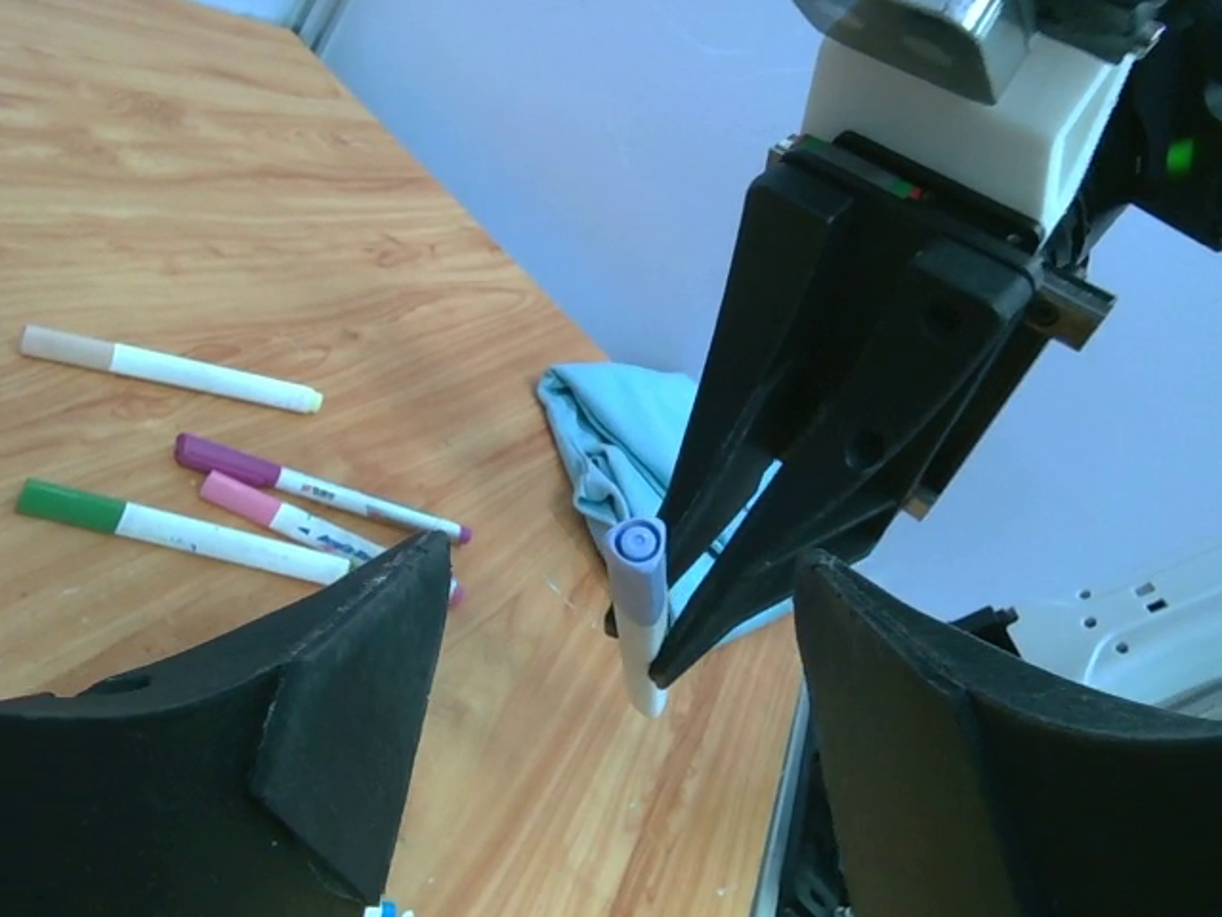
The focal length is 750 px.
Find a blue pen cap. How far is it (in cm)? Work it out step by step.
Location: (638, 539)
Endpoints: (610, 573), (666, 571)
Size in pixels = √((666 - 610)² + (573 - 571)²) = 56 px
Physical size ≈ 1.1 cm
Depth = focal length · physical size / size in pixels = 750 · 1.1 / 56 = 14.7 cm
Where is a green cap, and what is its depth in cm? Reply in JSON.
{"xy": [48, 501], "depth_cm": 25.6}
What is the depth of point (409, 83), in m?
0.720
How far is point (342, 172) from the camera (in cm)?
57.2
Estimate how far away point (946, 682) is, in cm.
8.0
